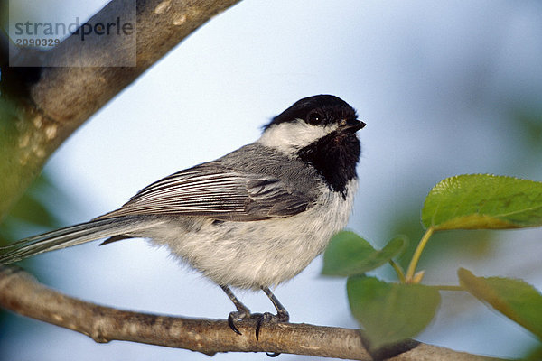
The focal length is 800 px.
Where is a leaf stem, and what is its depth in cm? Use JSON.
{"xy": [417, 254], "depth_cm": 25.1}
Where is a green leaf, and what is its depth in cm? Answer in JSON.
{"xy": [391, 309], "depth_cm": 21.7}
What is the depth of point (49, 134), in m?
0.29
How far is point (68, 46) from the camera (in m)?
0.29
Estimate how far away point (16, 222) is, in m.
0.32
